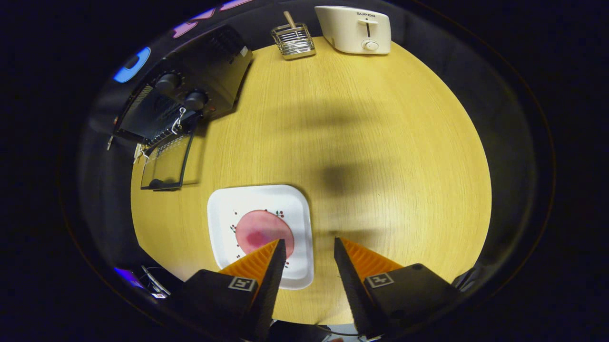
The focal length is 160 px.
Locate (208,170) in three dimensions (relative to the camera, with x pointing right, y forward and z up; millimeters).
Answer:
(-176, 232, 13)

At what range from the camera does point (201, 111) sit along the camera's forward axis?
206mm

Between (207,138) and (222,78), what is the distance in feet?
0.439

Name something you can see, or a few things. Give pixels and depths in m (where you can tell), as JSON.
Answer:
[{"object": "cream toaster", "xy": [354, 29]}, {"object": "black toaster oven", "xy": [200, 80], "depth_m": 0.137}, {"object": "white square plate", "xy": [223, 213], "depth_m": 0.212}, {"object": "wire rack", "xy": [293, 42]}, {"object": "tabletop", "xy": [380, 142], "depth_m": 0.179}]

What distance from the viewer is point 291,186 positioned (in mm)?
189

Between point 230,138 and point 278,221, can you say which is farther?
point 230,138

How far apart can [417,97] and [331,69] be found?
0.158 m

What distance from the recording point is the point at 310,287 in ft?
0.556

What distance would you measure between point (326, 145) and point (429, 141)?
0.489 feet

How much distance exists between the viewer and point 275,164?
0.204 meters

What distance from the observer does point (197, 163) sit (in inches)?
9.50

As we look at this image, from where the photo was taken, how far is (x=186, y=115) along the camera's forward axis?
0.670ft

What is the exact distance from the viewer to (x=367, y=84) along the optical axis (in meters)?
0.194

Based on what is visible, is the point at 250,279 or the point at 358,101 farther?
the point at 358,101

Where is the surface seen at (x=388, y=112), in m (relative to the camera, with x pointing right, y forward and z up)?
(0.112, 0.181, 0.105)

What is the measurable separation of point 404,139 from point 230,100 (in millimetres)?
280

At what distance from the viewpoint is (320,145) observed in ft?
0.640

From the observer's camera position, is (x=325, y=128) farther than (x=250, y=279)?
Yes
